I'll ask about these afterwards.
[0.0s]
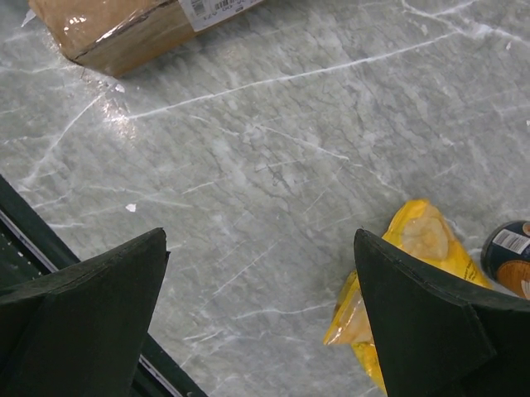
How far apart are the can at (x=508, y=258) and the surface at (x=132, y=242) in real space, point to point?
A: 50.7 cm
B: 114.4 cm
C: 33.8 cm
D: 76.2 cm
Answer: C
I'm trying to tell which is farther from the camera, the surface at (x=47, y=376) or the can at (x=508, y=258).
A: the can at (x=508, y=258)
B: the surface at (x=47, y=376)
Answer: A
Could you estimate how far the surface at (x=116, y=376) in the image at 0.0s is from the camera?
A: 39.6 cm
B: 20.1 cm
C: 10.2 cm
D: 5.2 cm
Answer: C
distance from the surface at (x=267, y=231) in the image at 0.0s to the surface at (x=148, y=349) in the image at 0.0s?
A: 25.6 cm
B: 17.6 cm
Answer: B
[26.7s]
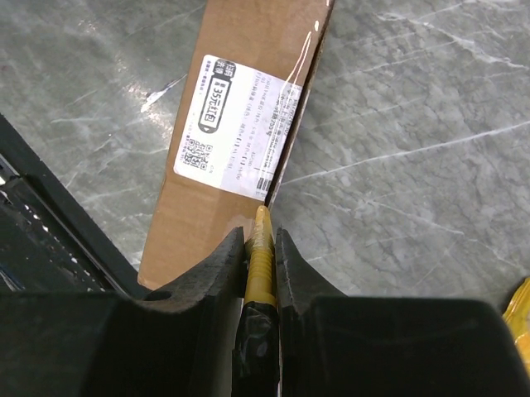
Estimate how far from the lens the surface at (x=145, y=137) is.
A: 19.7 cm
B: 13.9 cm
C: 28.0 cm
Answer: C
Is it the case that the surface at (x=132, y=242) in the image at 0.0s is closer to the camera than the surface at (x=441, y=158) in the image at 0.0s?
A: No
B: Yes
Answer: B
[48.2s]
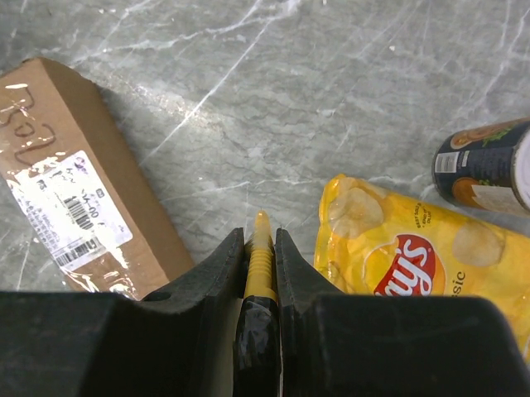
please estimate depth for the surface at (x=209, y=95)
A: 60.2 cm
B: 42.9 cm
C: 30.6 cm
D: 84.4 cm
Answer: C
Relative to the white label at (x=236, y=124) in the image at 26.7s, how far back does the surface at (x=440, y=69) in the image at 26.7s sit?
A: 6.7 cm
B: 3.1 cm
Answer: A
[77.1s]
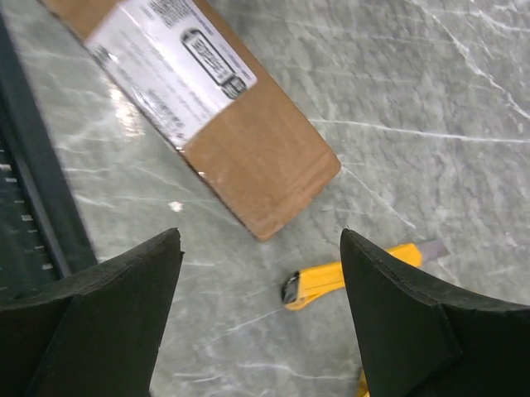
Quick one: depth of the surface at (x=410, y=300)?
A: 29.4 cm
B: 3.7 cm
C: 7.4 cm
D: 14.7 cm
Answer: C
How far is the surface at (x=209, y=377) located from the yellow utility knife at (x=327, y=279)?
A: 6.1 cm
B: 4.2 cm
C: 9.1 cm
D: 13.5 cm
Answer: D
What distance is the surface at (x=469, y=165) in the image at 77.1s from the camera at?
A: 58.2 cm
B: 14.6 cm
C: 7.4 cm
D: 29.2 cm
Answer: D
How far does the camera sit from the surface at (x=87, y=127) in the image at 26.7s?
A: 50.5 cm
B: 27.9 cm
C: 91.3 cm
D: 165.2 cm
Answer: B
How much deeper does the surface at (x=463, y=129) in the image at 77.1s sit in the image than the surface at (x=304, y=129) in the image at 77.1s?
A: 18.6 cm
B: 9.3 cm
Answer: B
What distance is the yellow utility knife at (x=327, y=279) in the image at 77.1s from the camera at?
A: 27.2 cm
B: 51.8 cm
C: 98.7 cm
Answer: A
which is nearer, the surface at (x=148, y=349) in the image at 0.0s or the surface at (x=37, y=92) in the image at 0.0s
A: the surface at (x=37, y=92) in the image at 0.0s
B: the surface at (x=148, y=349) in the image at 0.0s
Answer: A
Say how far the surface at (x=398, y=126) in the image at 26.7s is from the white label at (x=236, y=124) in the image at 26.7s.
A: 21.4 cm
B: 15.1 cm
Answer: B
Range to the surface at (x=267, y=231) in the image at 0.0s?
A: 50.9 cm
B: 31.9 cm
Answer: B
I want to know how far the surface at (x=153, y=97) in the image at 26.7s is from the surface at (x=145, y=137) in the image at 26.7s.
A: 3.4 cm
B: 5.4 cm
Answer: A
